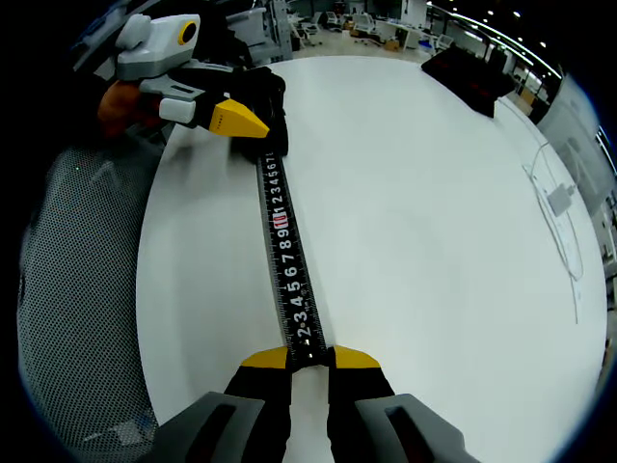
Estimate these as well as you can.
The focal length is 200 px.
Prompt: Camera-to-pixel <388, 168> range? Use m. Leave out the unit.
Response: 0.173

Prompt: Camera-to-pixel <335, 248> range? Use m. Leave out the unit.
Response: 0.149

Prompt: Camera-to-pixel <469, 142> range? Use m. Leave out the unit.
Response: 0.187

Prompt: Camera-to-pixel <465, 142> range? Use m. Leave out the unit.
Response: 0.187

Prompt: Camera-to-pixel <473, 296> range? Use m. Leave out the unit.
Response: 0.125

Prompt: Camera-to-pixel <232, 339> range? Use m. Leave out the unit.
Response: 0.130

